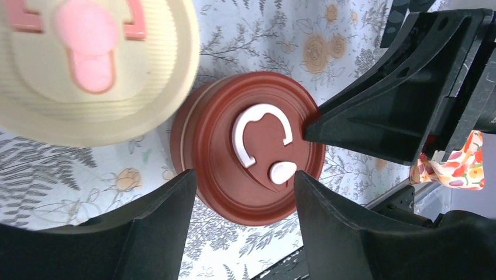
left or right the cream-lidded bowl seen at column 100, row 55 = Left
